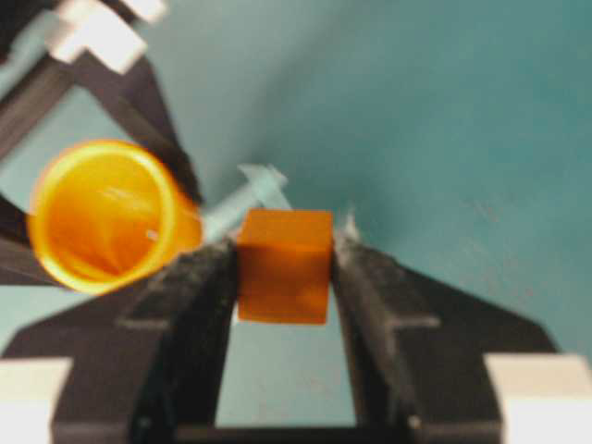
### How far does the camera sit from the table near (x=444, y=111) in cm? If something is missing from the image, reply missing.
about 29.2 cm

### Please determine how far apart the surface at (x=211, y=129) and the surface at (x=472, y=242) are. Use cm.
about 15.1 cm

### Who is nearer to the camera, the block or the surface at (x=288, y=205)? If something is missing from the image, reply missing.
the block

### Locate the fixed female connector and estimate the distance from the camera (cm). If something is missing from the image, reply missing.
missing

